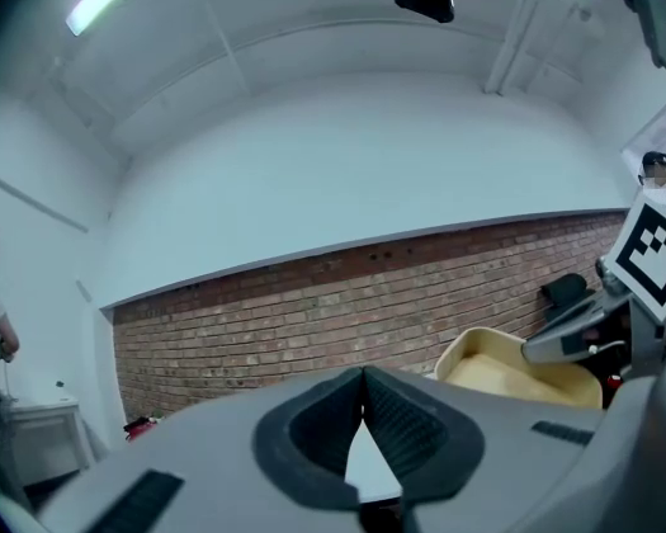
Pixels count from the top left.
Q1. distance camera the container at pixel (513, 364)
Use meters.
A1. Looks like 0.149 m.

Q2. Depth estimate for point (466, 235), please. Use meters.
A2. Looks like 0.893 m.

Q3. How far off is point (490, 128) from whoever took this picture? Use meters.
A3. Approximately 0.902 m.

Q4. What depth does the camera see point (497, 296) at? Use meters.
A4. It's about 0.774 m away.

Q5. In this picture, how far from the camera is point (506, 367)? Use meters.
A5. Point (506, 367) sits about 0.154 m away.

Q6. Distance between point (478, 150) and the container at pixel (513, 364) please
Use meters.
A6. It comes to 1.308 m.

